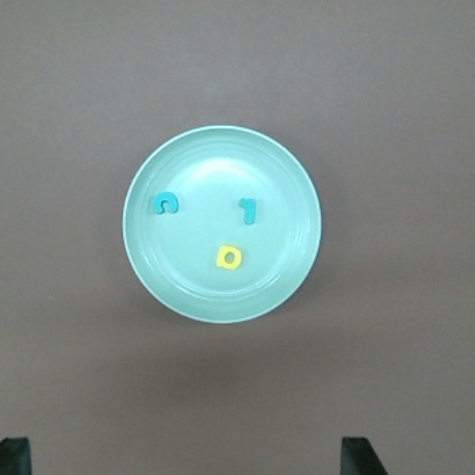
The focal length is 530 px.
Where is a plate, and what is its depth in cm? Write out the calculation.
Position in the image: (221, 210)
Opposite edges: (123, 224), (320, 224)
Span in pixels = 320 - 123 = 197 px
Actual span ≈ 19.4 cm
Distance = focal length · actual span / span in pixels = 530 · 19.4 / 197 = 52.2 cm
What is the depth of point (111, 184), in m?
0.541
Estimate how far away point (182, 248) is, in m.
0.544
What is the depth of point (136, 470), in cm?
58.7
